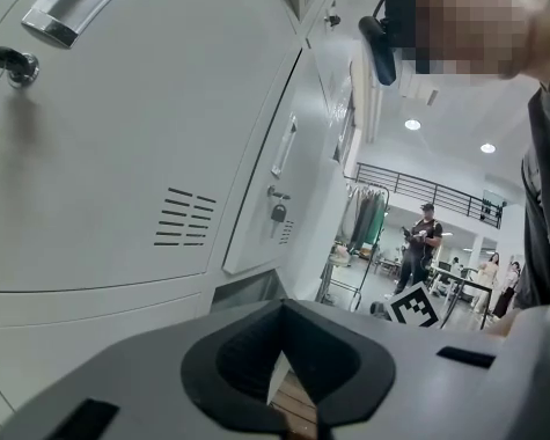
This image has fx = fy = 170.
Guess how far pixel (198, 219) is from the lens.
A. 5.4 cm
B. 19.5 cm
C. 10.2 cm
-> B. 19.5 cm
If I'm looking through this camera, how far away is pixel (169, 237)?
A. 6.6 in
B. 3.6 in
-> A. 6.6 in
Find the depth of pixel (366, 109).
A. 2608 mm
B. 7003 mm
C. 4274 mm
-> C. 4274 mm
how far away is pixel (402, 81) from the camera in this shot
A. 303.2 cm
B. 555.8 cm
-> A. 303.2 cm
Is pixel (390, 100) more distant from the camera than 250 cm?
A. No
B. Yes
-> B. Yes
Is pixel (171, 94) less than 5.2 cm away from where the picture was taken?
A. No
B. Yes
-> A. No
